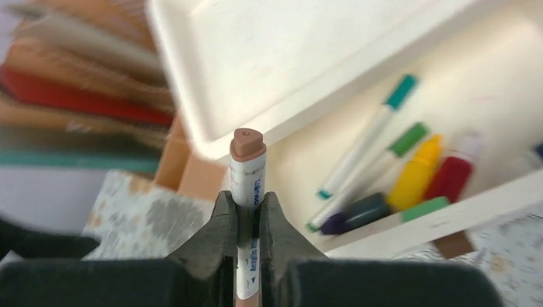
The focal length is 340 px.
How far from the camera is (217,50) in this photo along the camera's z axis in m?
0.302

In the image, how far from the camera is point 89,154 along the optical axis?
1.549 feet

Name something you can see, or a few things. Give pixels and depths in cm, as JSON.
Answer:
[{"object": "brown cap", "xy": [247, 144], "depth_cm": 10.9}]

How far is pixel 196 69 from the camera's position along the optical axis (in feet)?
0.984

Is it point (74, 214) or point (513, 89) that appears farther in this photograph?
point (74, 214)

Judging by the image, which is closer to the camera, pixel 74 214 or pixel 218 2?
pixel 218 2

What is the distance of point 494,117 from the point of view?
0.244 m

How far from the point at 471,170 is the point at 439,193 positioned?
0.081ft

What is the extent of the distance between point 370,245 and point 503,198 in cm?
7.3

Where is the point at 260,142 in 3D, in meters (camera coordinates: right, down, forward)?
(-0.004, -0.004, 0.111)

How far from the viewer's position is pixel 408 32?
0.669 ft

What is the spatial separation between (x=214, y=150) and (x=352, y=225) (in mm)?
121

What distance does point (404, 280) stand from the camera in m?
0.033

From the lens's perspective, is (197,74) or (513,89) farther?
(197,74)

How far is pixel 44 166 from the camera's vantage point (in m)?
0.408

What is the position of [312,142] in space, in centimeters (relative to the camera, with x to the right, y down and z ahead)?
(3.7, -1.0, 31.4)

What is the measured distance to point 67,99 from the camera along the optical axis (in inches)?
18.79

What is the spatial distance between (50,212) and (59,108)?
44.6 cm
